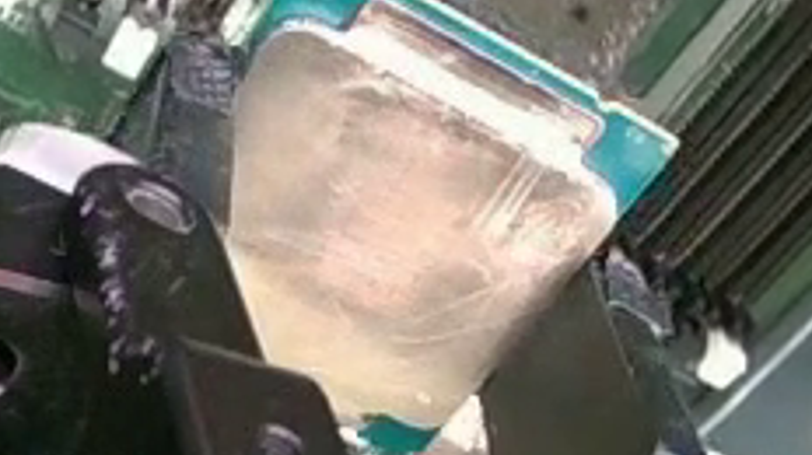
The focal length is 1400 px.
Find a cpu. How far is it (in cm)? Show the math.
Location: (414, 187)
Edge pixels: (233, 113), (543, 299)
Apparent size = √((543 − 233)² + (299 − 113)²) = 362 px
Real size ≈ 3.9 cm
Distance = focal length × real size / apparent size = 1400 × 3.9 / 362 = 15.1 cm
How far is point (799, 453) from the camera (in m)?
0.27
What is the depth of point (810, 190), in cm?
27.5
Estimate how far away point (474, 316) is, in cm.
15.3
